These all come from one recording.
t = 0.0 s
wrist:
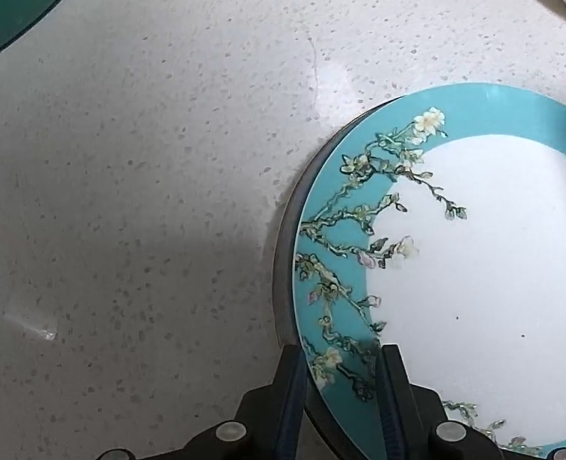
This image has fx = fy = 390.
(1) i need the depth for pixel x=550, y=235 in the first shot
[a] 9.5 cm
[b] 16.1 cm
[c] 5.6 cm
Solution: [b] 16.1 cm
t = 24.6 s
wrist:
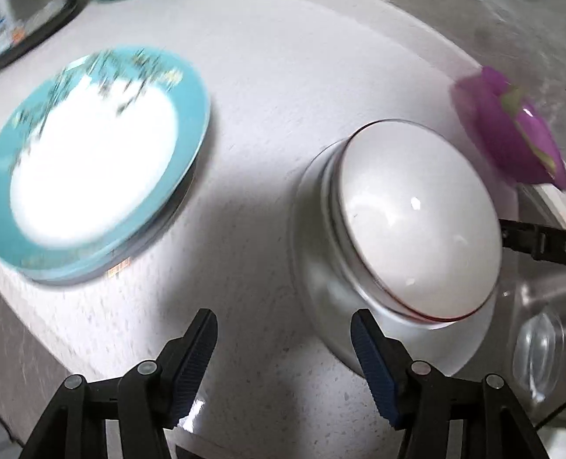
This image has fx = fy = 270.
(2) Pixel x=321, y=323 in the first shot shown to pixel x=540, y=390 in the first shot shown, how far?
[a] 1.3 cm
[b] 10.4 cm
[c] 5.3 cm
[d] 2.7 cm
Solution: [b] 10.4 cm
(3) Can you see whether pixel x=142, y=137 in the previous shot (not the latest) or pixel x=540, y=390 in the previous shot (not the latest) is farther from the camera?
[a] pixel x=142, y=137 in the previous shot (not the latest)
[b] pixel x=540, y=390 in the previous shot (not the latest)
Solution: [a] pixel x=142, y=137 in the previous shot (not the latest)
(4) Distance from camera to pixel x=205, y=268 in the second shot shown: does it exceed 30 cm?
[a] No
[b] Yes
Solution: [a] No
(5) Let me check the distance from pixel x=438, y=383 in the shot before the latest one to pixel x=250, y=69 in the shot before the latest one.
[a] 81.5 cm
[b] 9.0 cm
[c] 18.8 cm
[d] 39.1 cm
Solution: [c] 18.8 cm
